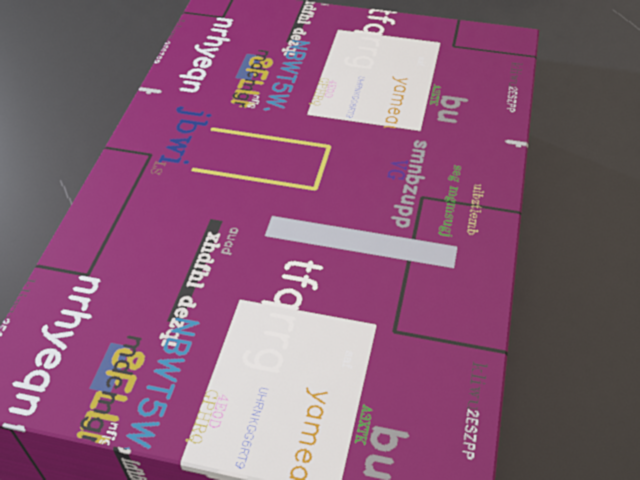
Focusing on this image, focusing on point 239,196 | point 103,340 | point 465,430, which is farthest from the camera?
point 239,196

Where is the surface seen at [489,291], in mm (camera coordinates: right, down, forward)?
(55, 17, 260)

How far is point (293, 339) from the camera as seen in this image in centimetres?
25.0

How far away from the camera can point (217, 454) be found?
22.5cm

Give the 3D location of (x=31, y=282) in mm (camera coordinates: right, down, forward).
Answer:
(-95, 14, 265)

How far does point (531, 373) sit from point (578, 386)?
0.70 inches

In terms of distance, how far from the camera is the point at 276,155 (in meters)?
0.302

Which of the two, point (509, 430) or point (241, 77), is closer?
point (509, 430)

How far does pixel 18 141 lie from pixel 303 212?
0.185 m

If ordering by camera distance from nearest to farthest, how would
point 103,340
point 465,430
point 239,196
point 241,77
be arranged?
point 465,430 < point 103,340 < point 239,196 < point 241,77

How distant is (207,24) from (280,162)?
9.4 centimetres

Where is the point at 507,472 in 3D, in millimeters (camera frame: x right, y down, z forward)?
(66, 81, 282)

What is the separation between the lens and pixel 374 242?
0.274 m

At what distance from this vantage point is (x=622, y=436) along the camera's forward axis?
29.0cm

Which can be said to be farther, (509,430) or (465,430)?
(509,430)

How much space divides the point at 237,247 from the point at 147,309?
0.122ft

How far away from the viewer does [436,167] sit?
11.68 inches

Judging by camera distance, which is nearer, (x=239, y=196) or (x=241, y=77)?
(x=239, y=196)

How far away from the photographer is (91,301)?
0.260m

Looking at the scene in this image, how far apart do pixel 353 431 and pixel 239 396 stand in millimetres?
35

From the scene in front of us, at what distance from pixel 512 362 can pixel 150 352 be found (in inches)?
5.59

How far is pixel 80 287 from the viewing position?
26.4 centimetres

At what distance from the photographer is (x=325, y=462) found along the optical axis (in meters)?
0.223
